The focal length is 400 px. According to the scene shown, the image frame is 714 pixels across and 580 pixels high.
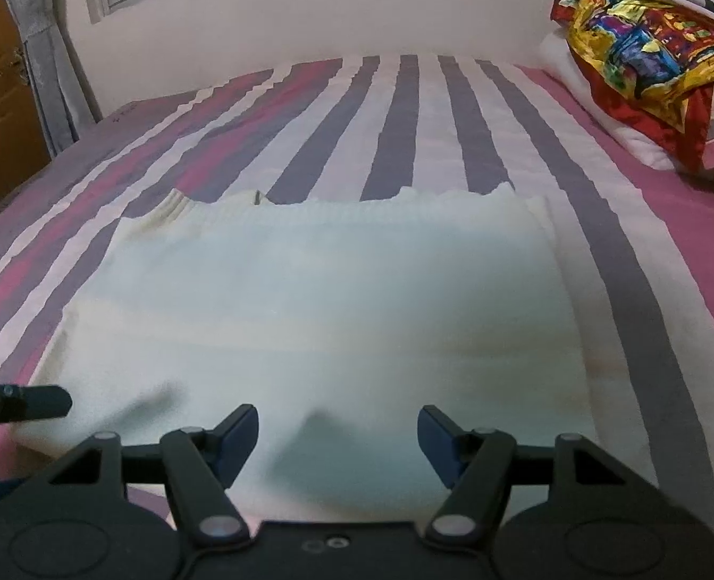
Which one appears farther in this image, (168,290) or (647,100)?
(647,100)

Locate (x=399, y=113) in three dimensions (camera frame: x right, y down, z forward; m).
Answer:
(0.067, -0.274, 0.569)

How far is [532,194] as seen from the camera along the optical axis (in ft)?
1.168

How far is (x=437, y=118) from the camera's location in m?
0.540

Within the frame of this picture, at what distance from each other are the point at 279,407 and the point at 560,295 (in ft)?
0.650

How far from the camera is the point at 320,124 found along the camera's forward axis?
0.564 m

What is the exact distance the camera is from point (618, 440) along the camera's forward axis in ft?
0.562

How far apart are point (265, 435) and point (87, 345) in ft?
0.562

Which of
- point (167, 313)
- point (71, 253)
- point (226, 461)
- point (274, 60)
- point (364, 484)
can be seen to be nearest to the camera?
point (226, 461)

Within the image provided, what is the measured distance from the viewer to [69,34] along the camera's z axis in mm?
903

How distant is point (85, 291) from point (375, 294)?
0.245m

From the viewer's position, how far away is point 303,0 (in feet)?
2.914

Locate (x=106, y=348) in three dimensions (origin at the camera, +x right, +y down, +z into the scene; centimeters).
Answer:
(-18.6, 4.1, 25.0)

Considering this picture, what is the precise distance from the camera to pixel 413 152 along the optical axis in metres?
0.444

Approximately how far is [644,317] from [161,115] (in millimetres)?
1040

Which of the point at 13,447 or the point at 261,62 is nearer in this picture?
the point at 13,447

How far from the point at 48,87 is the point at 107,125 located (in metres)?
0.386

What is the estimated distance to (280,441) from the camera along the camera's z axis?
194 mm

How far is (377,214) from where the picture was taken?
33.8cm

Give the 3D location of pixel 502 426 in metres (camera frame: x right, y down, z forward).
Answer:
(0.077, 0.070, 0.188)

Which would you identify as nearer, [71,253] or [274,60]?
[71,253]

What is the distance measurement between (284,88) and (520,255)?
2.443 ft

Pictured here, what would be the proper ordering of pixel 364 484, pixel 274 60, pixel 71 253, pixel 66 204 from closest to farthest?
pixel 364 484 → pixel 71 253 → pixel 66 204 → pixel 274 60
